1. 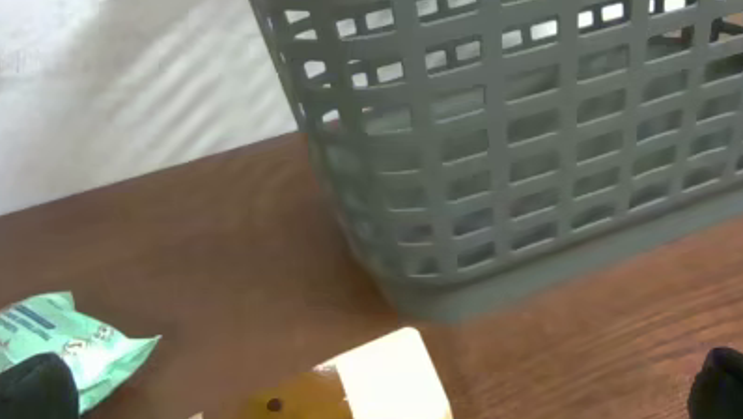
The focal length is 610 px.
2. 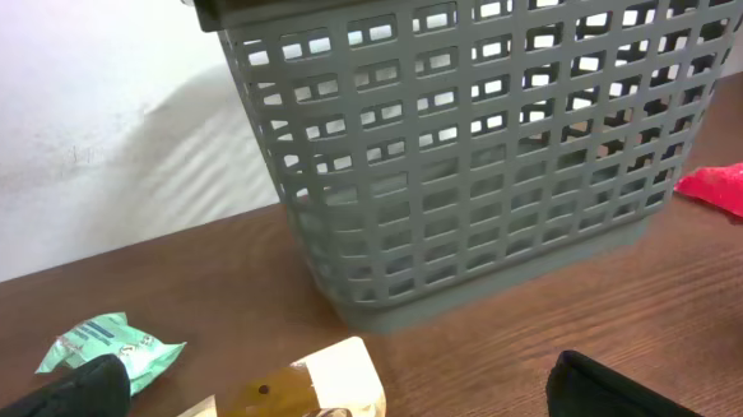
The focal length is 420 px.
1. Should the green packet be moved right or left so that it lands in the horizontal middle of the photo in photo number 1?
right
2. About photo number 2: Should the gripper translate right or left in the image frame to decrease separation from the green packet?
left
